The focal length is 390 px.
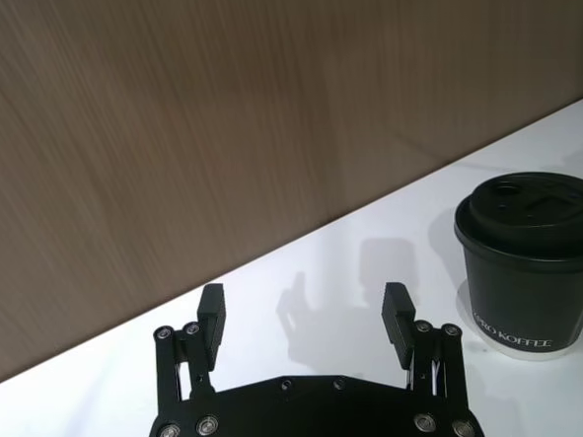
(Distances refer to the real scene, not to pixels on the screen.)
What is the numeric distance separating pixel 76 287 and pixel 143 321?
0.223 feet

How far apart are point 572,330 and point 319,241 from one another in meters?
0.241

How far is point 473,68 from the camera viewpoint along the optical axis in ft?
1.552

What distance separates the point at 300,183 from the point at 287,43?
0.140m

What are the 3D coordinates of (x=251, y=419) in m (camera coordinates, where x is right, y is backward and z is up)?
(-0.012, -0.114, -0.059)

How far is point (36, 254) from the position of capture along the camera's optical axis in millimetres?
323

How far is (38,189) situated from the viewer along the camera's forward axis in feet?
0.998

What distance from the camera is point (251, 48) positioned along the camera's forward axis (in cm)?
34.0

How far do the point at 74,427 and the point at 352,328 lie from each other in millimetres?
222

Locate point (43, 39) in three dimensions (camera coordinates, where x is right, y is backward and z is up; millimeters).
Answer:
(-175, -269, 126)

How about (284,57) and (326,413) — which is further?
(284,57)

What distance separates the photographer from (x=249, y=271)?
40.6 cm

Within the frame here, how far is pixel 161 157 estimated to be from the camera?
1.114 ft

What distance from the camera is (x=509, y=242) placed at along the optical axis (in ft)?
0.695

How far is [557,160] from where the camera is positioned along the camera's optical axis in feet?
1.513

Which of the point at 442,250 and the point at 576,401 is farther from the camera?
the point at 442,250

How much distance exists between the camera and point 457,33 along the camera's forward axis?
1.443 feet

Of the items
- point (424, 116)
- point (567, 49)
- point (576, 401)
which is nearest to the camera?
point (576, 401)

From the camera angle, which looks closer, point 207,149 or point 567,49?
point 207,149

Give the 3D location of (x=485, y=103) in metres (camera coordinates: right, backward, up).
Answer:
(0.256, -0.507, 0.152)

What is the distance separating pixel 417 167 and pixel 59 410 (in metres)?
0.449

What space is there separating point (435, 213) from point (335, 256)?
12.2 centimetres

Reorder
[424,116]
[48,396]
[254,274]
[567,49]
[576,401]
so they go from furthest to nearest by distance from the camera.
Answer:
[567,49] → [424,116] → [254,274] → [48,396] → [576,401]
